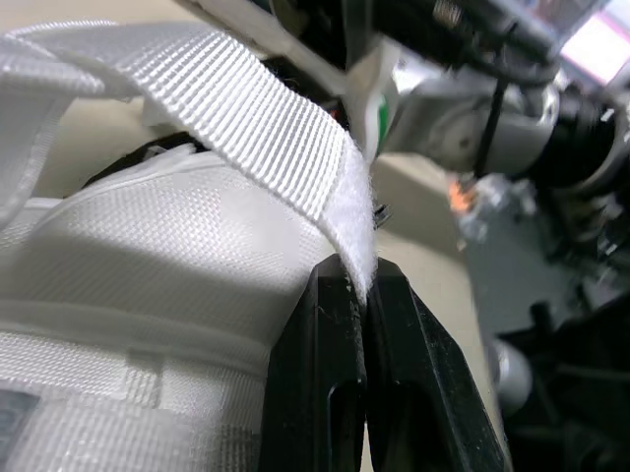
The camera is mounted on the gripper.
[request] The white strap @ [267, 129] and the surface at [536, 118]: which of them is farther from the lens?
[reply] the surface at [536, 118]
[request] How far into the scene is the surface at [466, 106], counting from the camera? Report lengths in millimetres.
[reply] 213 millimetres
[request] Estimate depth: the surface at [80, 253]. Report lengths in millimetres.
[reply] 87 millimetres
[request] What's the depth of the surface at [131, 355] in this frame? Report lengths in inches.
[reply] 3.3 inches
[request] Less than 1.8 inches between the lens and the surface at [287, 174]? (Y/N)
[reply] N
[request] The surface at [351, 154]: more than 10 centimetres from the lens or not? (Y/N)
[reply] N
